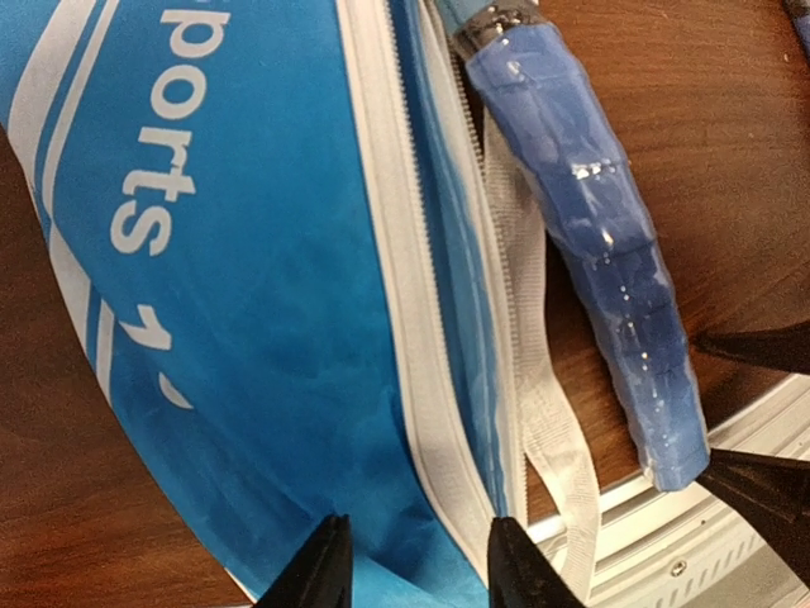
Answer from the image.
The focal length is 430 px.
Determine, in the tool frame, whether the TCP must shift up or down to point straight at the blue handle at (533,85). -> up
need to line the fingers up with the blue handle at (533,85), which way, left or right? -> right
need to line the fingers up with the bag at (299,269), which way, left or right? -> left
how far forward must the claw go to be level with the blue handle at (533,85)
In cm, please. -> 3.4
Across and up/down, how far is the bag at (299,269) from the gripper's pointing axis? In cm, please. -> 2.4 to the left, then 6.2 up
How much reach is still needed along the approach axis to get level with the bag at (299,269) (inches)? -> 0.5
